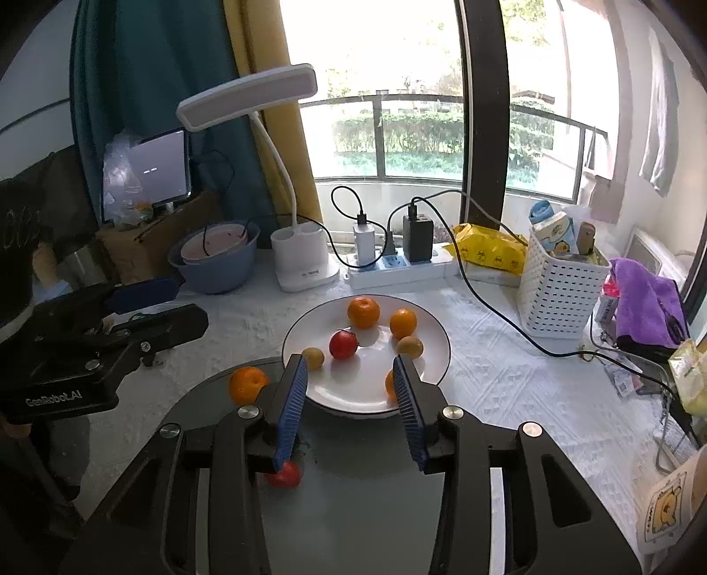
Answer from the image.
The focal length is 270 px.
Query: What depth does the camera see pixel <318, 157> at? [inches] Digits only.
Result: 69.3
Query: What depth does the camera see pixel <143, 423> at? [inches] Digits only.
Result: 8.8
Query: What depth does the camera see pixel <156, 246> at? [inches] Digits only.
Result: 14.9
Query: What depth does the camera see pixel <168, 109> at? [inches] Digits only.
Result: 15.5
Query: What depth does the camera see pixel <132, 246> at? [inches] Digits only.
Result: 13.8
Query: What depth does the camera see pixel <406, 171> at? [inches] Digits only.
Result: 61.0
